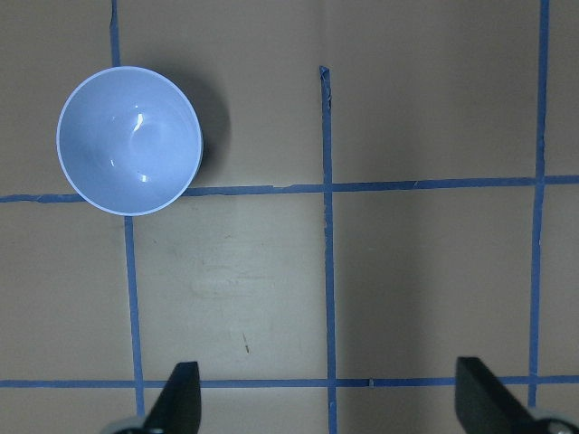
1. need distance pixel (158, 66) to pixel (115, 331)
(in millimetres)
325 mm
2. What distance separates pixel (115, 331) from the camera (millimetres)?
521 mm
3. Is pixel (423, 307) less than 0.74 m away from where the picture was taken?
yes
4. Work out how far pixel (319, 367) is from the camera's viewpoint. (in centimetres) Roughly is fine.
51 cm
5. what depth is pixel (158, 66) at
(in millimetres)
484 mm
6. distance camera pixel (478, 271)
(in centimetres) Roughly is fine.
49 cm
